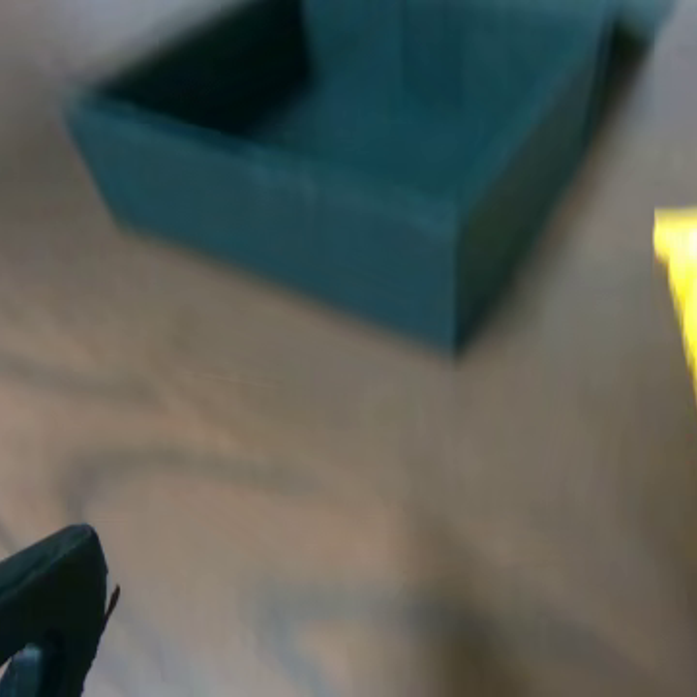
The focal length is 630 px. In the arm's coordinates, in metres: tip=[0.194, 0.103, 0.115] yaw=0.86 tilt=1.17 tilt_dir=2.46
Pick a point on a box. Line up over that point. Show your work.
Box: pixel (339, 142)
Going straight down, the gripper lands: below the picture
Error right in the picture ≈ -0.046 m
Error up in the picture ≈ 0.310 m
Picture right, in the arm's axes = (cos(yaw), sin(yaw)) = (cos(0.86), sin(0.86)) = (0.652, 0.758)
Picture up, in the arm's axes = (-sin(yaw), cos(yaw)) = (-0.758, 0.652)
Move = error right × picture right + error up × picture up = -0.046 × (0.652, 0.758) + 0.310 × (-0.758, 0.652) = (-0.265, 0.167) m
Target = tip + move = (0.194, 0.103) + (-0.265, 0.167) = (-0.071, 0.270) m
Distance to move = √((-0.265)² + 0.167²) = 0.313 m
Lined up before moving (within 0.02 m)? 0.313 ≥ 0.02, so no
